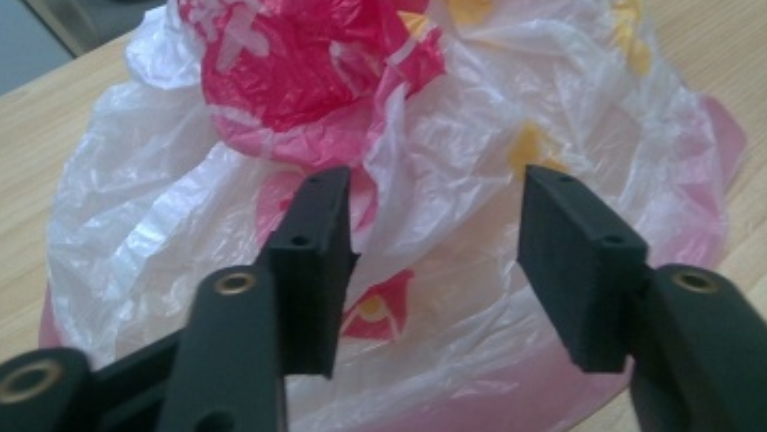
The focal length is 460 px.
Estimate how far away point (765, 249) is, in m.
0.149
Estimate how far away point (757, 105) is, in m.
0.184
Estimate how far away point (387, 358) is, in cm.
14.1
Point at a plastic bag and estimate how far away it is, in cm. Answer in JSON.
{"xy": [428, 54], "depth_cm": 12.3}
